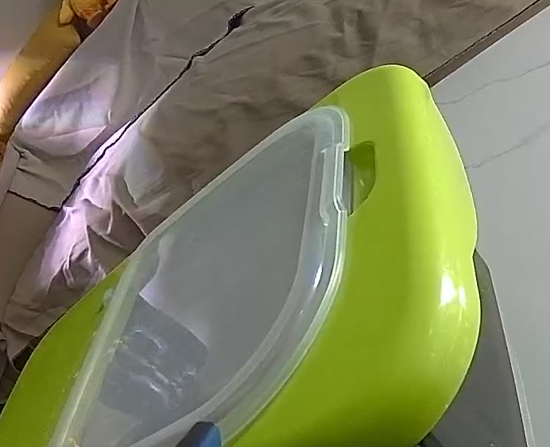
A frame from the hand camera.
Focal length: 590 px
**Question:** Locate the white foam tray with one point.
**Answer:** white foam tray not visible

**Question:** What distance separates point (523, 412) from the camera? Report lengths in metres. Round it. Just the number.
**Answer:** 0.3

**Question:** Locate the tub with one point.
**Answer:** (387, 272)

**Question:** Could you check which is nearer to the camera, point (185, 48) or point (366, 144)?
**Answer:** point (366, 144)

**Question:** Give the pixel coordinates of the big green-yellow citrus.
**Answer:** no big green-yellow citrus visible

